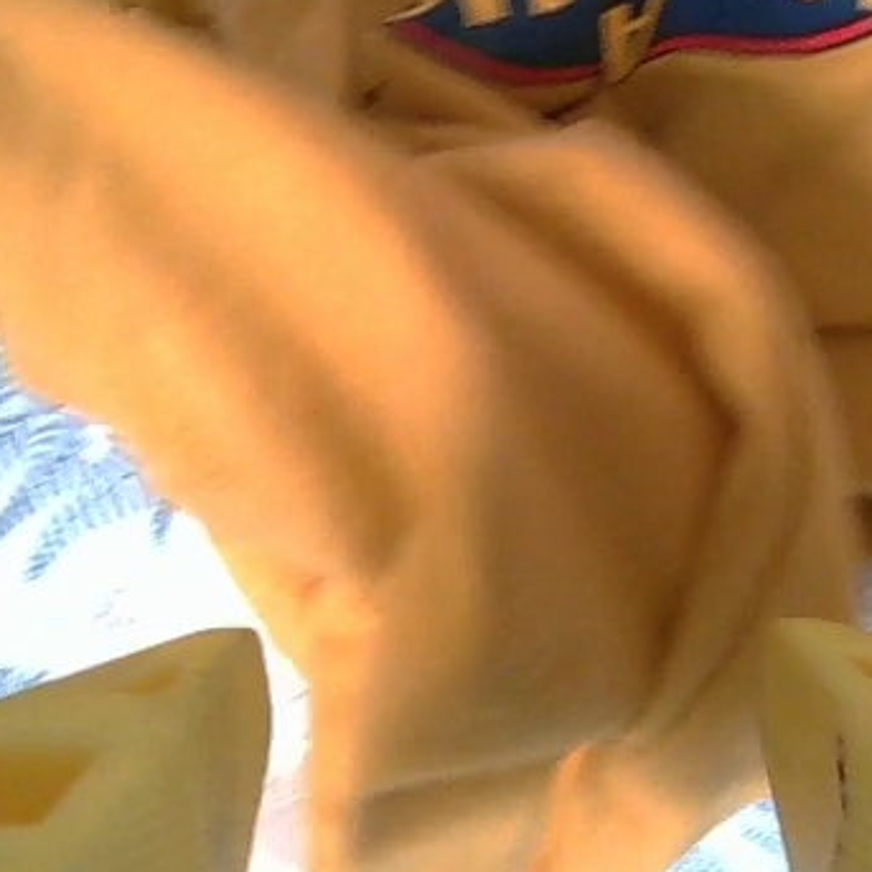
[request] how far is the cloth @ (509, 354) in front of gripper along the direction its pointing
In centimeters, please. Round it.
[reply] Roughly 3 centimeters.
